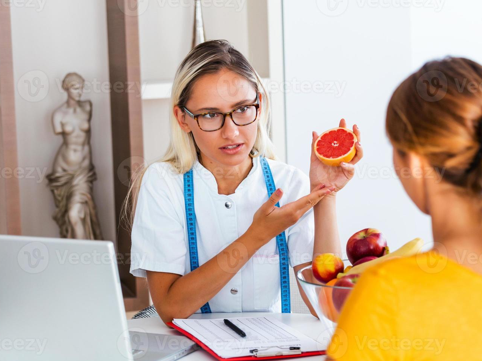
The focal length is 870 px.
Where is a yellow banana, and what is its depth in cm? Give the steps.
Position in the image: (394, 255)
Edge pixels: (337, 277), (422, 243)
Apparent size = sqrt((422 - 337)**2 + (277 - 243)**2) = 92 px
Real size ~ 15.7 cm
Depth = focal length * real size / apparent size = 870 * 15.7 / 92 = 148.5 cm
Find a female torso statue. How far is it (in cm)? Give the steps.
Position in the image: (74, 165)
Edge pixels: (71, 72), (76, 238)
Apparent size = sqrt((76 - 71)**2 + (238 - 72)**2) = 166 px
Real size ~ 48.9 cm
Depth = focal length * real size / apparent size = 870 * 48.9 / 166 = 256.3 cm
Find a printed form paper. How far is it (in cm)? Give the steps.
Position in the image: (253, 340)
Edge pixels: (172, 321), (323, 346)
Apparent size = sqrt((323 - 172)**2 + (346 - 321)**2) = 153 px
Real size ~ 27.0 cm
Depth = focal length * real size / apparent size = 870 * 27.0 / 153 = 153.5 cm
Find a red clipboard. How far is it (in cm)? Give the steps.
Position in the image: (242, 357)
Edge pixels: (166, 324), (324, 354)
Apparent size = sqrt((324 - 166)**2 + (354 - 324)**2) = 161 px
Real size ~ 27.6 cm
Depth = focal length * real size / apparent size = 870 * 27.6 / 161 = 149.1 cm
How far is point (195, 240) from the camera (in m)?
1.845
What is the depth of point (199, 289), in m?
1.707
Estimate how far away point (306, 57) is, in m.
2.489
